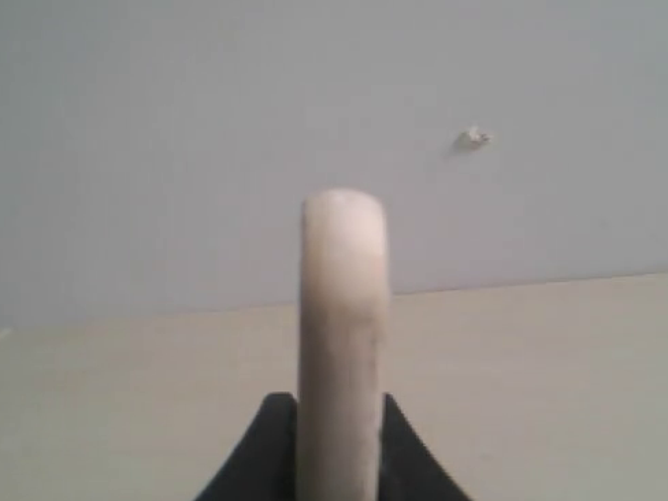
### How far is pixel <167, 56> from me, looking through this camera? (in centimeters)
The camera is 55.1 cm from pixel <167, 56>.

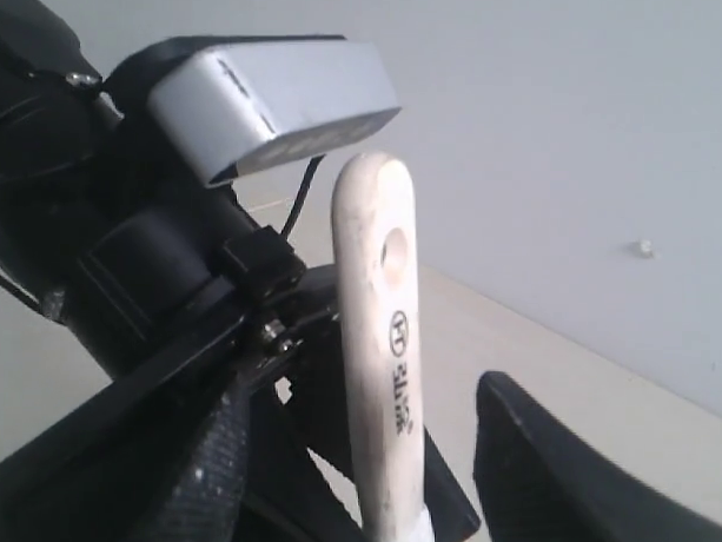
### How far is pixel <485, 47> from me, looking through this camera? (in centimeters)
The camera is 57.2 cm from pixel <485, 47>.

